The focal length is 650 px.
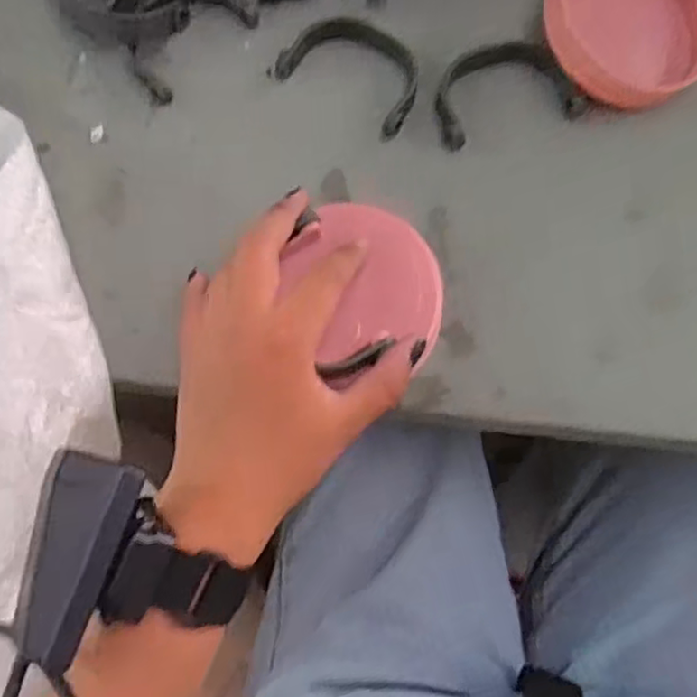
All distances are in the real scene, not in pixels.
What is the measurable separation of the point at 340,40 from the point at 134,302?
0.618ft

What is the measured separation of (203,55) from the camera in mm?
379

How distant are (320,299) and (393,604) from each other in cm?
20.0

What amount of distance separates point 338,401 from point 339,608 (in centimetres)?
15.9

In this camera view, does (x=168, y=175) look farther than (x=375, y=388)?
Yes

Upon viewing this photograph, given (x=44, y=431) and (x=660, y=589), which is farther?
(x=660, y=589)

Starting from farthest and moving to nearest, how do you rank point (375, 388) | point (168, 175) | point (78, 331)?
point (168, 175) → point (78, 331) → point (375, 388)

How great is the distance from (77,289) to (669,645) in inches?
15.08

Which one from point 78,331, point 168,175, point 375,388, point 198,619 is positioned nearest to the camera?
point 198,619

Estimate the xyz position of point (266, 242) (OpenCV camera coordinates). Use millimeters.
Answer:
(-36, -47, 290)

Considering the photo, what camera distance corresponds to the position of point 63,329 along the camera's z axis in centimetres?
31.2

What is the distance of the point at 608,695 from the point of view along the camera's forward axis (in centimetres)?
39.0

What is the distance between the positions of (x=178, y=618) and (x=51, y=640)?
0.05m

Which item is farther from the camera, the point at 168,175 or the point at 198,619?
the point at 168,175

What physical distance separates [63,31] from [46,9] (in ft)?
0.06

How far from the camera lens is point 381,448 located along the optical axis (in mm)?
405

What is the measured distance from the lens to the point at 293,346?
0.27 meters

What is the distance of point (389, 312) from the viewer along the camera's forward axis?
0.31 meters

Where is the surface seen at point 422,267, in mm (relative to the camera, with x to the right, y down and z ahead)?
(36, -39, 320)

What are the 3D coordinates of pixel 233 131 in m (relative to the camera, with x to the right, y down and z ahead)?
(-0.064, -0.122, 0.367)

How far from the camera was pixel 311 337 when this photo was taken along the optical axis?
0.28 meters

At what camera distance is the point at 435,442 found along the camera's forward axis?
40.9 cm

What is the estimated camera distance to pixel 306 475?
274mm
